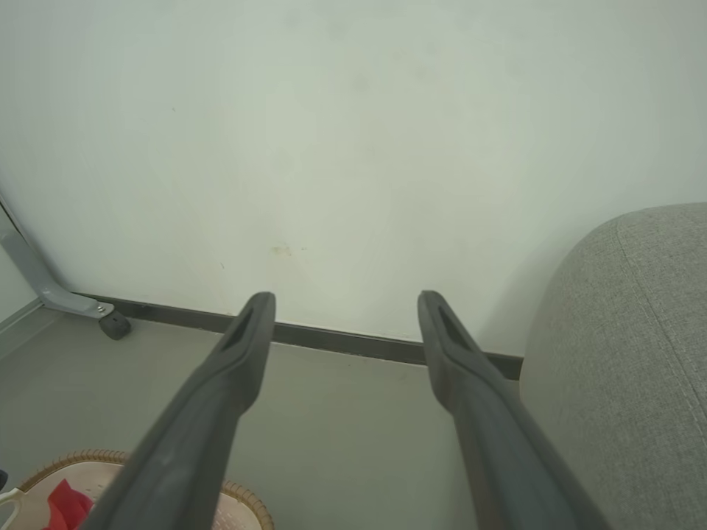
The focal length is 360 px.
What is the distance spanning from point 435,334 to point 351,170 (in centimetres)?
38.7

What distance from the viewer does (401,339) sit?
58.0 cm

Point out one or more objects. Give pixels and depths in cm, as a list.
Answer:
- seat (685, 353): 17.4 cm

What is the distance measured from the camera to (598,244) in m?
0.300

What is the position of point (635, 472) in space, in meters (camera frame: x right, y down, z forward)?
(0.136, 0.100, 0.159)

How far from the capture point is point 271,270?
0.590m

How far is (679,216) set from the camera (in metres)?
0.271

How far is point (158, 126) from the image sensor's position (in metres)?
0.514

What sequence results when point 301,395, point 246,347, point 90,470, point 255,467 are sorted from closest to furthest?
1. point 246,347
2. point 90,470
3. point 255,467
4. point 301,395

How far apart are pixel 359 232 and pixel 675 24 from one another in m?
0.365

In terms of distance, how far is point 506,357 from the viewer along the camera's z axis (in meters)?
0.526

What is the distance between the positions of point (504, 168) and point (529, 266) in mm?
130

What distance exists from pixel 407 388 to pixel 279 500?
24.3cm

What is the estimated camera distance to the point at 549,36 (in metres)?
0.320

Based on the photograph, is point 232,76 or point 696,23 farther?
point 232,76

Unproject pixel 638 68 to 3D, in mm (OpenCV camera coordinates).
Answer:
(247, -171, 308)

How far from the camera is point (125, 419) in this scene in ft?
1.875

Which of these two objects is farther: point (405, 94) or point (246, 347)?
point (405, 94)
